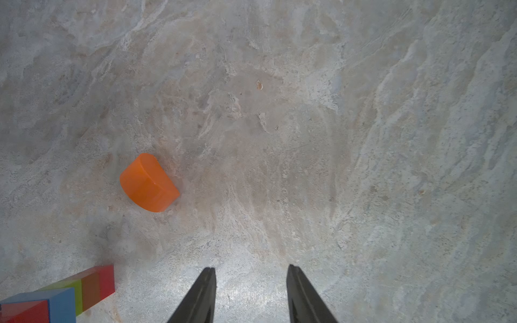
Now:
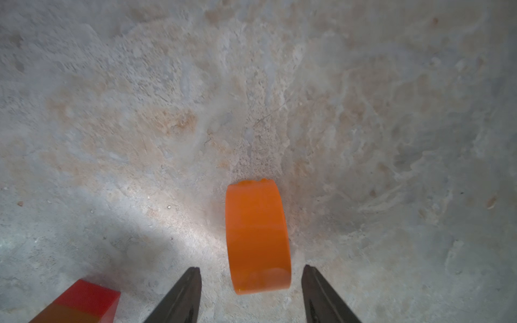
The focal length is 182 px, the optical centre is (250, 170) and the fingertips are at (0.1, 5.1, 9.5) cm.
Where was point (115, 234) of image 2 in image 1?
[99, 230]
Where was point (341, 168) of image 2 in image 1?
[177, 127]
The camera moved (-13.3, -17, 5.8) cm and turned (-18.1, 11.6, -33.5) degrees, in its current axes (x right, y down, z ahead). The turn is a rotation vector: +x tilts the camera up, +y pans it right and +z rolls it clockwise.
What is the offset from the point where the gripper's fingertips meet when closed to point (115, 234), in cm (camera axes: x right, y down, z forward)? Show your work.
In image 1: (99, 230)
Lens distortion: small
Corrected for the turn = (99, 230) rotated by (18.1, -11.6, 33.5) degrees = (26, 51)
Shift in y = 51 − 234 = -183 px
Pixels from centre = 51 − 170 = -119 px
Depth = (focal length × move down − pixels from centre × move ahead) / shift = (182 × (-17) − (-119) × 5.8) / (-183) = (-3094 − (-690.2)) / (-183) = -2403.8 / (-183) = 13.1 cm
Right of the camera ≈ -9.8 cm
Down from the camera ≈ 4.2 cm
From the fingertips = (right, down, depth) − fingertips = (-9.8, 4.2, 13.1) − (0.1, 5.1, 9.5) = (-9.9, -0.9, 3.6) cm
Between the fingers? no
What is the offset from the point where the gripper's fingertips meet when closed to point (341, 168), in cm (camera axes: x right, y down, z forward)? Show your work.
In image 1: (177, 127)
Lens distortion: small
Corrected for the turn = (177, 127) rotated by (18.1, -11.6, 33.5) degrees = (181, -5)
Shift in y = -5 − 168 = -173 px
Pixels from centre = -5 − 170 = -175 px
Depth = (focal length × move down − pixels from centre × move ahead) / shift = (182 × (-17) − (-175) × 5.8) / (-173) = (-3094 − (-1015)) / (-173) = -2079 / (-173) = 12.0 cm
Right of the camera = (x − centre x) × depth / focal length = (341 − 250) × 12.0 / 182 = 6.0 cm
Down from the camera = (y − centre y) × depth / focal length = (168 − 170) × 12.0 / 182 = -0.1 cm
From the fingertips = (right, down, depth) − fingertips = (6.0, -0.1, 12.0) − (0.1, 5.1, 9.5) = (5.9, -5.2, 2.5) cm
Between the fingers? no
